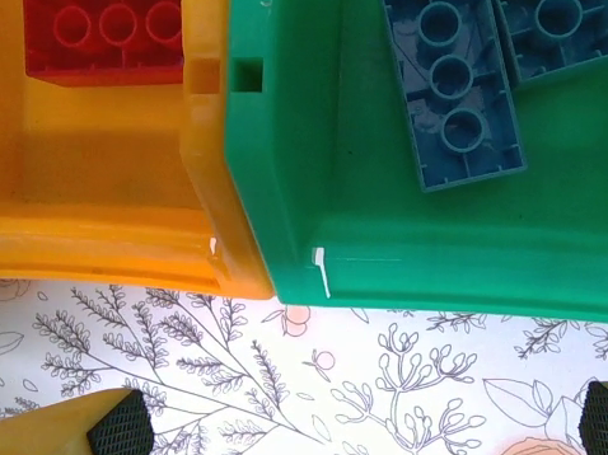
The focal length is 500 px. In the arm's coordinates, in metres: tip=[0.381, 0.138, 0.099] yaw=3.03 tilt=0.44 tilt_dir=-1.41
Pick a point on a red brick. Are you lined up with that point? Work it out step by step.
Red brick: pixel (103, 26)
Where the gripper would land: (393, 315)
Error right in the picture ~ -0.091 m
Error up in the picture ~ 0.099 m
Picture right, in the arm's axes = (cos(yaw), sin(yaw)) = (cos(3.03), sin(3.03)) = (-0.994, 0.111)
Picture up, in the arm's axes = (-sin(yaw), cos(yaw)) = (-0.111, -0.994)
Move = error right * picture right + error up * picture up = -0.091 * (-0.994, 0.111) + 0.099 * (-0.111, -0.994) = (0.079, -0.109) m
New position = tip + move = (0.381, 0.138) + (0.079, -0.109) = (0.460, 0.029) m
Distance to move = sqrt(0.079**2 + (-0.109)**2) = 0.135 m
Lined up (within 0.02 m)? 0.135 >= 0.02, so no
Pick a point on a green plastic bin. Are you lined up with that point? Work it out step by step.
Green plastic bin: pixel (458, 258)
Where the gripper would land: (393, 315)
Error right in the picture ~ 0.020 m
Error up in the picture ~ 0.024 m
Picture right, in the arm's axes = (cos(yaw), sin(yaw)) = (cos(3.03), sin(3.03)) = (-0.994, 0.111)
Picture up, in the arm's axes = (-sin(yaw), cos(yaw)) = (-0.111, -0.994)
Move = error right * picture right + error up * picture up = 0.020 * (-0.994, 0.111) + 0.024 * (-0.111, -0.994) = (-0.023, -0.022) m
New position = tip + move = (0.381, 0.138) + (-0.023, -0.022) = (0.358, 0.116) m
Distance to move = sqrt((-0.023)**2 + (-0.022)**2) = 0.032 m
Lined up (within 0.02 m)? 0.032 >= 0.02, so no
